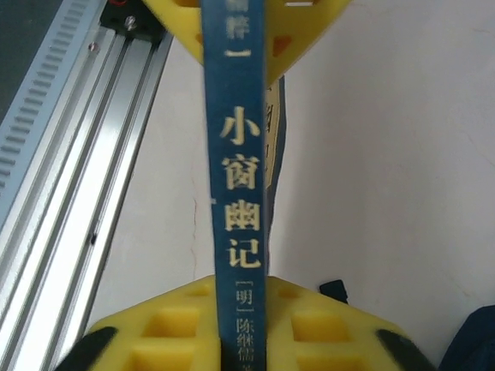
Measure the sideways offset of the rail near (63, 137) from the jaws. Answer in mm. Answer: Left 176 millimeters.
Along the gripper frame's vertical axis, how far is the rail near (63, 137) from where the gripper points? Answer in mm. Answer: Down 44 millimeters.
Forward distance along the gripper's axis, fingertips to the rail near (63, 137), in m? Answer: 0.234 meters.
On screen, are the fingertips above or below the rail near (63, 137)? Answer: Below.
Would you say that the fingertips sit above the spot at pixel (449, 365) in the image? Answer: Yes.
